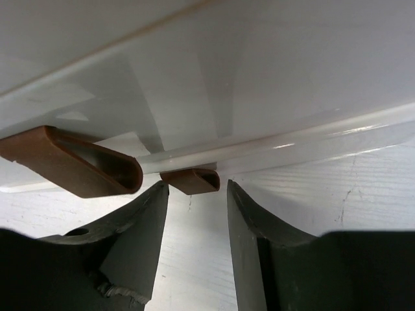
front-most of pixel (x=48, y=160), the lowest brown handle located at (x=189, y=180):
pixel (x=48, y=160)
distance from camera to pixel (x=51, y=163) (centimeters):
10.1
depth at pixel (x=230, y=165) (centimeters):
17.1
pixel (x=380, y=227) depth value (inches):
5.6
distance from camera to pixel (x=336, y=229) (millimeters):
156
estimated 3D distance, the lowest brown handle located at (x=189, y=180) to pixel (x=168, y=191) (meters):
0.018
